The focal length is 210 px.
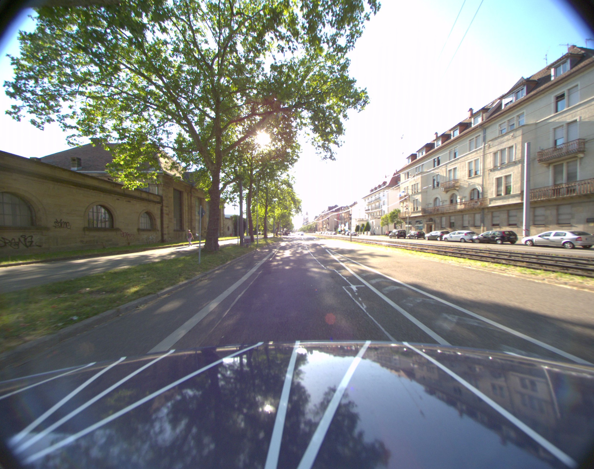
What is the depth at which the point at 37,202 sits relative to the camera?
1202 cm

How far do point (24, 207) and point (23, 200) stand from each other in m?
0.41

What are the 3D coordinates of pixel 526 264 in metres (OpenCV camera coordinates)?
(10.19, 1.23, 9.33)

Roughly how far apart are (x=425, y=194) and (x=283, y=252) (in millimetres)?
35083

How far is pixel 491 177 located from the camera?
85.9ft

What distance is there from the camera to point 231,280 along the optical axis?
8274 millimetres

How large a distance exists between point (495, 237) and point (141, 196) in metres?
36.4

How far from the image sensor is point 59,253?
13125 mm

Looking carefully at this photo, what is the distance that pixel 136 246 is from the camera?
19468 mm

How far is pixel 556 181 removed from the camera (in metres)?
20.6

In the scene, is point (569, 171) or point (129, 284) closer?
point (129, 284)

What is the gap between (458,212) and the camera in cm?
3260

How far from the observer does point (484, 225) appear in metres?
28.1

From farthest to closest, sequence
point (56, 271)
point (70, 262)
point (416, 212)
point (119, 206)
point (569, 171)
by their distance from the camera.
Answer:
1. point (416, 212)
2. point (569, 171)
3. point (119, 206)
4. point (70, 262)
5. point (56, 271)

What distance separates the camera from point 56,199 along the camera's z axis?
42.9ft

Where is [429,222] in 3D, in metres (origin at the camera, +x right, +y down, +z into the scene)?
(24.42, -2.75, 38.80)

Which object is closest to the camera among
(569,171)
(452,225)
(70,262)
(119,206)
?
(70,262)

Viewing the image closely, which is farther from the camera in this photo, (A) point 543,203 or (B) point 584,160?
(A) point 543,203

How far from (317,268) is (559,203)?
2702 cm

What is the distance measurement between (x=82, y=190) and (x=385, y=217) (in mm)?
63716

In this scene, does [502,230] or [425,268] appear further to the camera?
[502,230]

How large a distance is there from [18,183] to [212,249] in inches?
410

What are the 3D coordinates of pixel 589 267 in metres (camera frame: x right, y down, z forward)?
(11.71, 1.24, 8.38)
